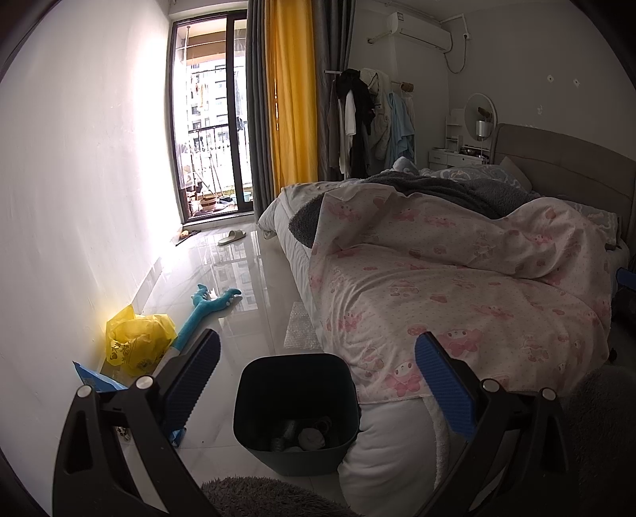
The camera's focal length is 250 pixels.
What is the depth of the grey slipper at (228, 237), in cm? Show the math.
Real span ≈ 22.7 cm
Endpoints: (218, 242), (244, 231)
Span in the image = √((244 − 218)² + (242 − 231)²) = 28 px
Depth = focal length × real span / span in the image = 250 × 22.7 / 28 = 202.7 cm
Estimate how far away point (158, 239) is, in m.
1.50
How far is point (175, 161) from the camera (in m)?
1.88
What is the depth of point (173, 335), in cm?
83.8
